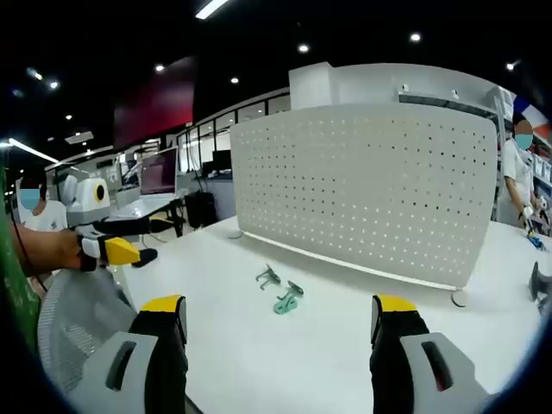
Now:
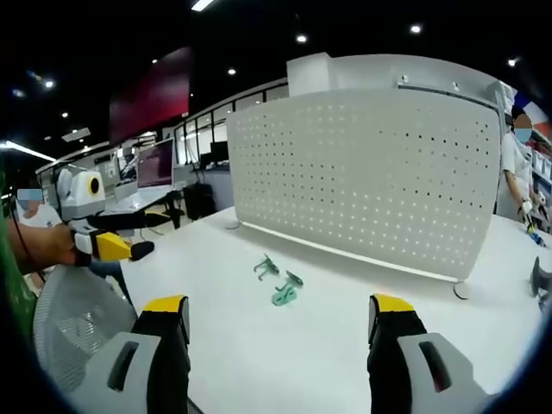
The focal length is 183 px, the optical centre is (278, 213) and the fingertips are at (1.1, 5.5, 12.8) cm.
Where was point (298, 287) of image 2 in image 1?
[298, 296]
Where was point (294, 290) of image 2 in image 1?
[295, 299]
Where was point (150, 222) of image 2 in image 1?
[155, 228]
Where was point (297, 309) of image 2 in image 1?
[298, 318]
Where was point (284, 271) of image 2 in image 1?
[285, 281]
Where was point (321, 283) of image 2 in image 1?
[322, 293]
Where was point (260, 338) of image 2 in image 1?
[262, 345]
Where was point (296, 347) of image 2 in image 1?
[296, 354]
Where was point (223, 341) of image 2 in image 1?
[225, 347]
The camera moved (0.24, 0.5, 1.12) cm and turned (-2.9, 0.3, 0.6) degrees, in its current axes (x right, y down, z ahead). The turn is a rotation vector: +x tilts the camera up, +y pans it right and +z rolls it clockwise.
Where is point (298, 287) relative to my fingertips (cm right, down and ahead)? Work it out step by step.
In image 1: (298, 296)
Lens distortion: small
With the camera's turn undone = (298, 296) rotated by (2.9, -0.3, -0.6) degrees = (297, 285)
Disparity in y = 285 - 287 = -2 px, too small to triangulate
Depth ≈ 32.7 cm
Right of the camera ≈ 3.7 cm
Down from the camera ≈ 14.1 cm
Offset = (right, down, depth) - fingertips = (3.7, 14.1, 32.7) - (1.1, 5.5, 12.8) = (2.6, 8.6, 19.9) cm
Between the fingers? no
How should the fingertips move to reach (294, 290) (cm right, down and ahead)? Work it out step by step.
In image 1: (295, 299)
Lens distortion: small
With the camera's turn undone = (295, 299) rotated by (2.9, -0.3, -0.6) degrees = (295, 288)
Disparity in y = 288 - 290 = -2 px, too small to triangulate
Depth ≈ 31.2 cm
Right of the camera ≈ 2.9 cm
Down from the camera ≈ 14.0 cm
Offset = (right, down, depth) - fingertips = (2.9, 14.0, 31.2) - (1.1, 5.5, 12.8) = (1.8, 8.5, 18.4) cm
Between the fingers? no
